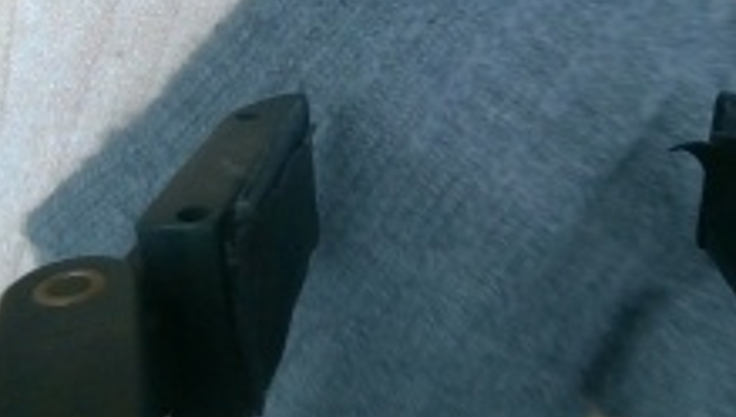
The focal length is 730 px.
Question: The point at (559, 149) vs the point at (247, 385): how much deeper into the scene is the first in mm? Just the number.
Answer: 28

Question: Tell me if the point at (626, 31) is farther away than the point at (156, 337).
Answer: yes

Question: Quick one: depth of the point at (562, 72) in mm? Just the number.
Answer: 104

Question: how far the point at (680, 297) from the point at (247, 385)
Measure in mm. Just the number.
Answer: 64

